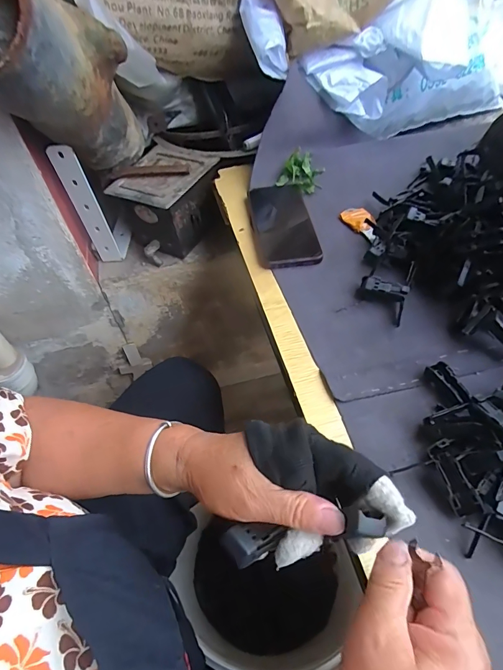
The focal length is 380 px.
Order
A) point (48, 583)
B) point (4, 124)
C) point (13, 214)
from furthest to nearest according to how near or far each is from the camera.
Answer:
point (13, 214) > point (4, 124) > point (48, 583)

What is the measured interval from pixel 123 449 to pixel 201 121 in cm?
64.0

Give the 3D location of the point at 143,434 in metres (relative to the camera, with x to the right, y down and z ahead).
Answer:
(-0.088, 0.083, 0.291)

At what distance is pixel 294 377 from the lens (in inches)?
15.32

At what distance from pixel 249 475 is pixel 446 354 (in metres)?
0.275

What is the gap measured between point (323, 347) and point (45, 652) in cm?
33.5

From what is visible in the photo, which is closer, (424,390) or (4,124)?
(424,390)

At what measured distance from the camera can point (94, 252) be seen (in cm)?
64.8

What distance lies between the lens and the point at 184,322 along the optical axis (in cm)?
75.8

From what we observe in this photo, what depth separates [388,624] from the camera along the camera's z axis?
0.188 metres

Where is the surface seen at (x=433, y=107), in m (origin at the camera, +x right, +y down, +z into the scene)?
(0.343, -0.425, 0.809)

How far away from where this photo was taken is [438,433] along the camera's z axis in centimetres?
33.1

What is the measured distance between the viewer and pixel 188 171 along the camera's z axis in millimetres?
603

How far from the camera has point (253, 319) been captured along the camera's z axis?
0.794 meters

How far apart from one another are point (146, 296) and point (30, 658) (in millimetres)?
568

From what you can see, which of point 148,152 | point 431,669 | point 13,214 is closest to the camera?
point 431,669

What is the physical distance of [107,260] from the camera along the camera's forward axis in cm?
66.3

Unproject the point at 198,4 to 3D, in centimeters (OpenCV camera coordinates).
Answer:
(-7.4, -42.8, 54.7)

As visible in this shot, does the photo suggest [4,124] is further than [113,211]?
No

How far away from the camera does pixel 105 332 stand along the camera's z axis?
71.4cm

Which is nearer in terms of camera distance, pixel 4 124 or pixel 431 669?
pixel 431 669

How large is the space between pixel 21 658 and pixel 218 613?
47.4 cm

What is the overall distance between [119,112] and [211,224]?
0.769 ft
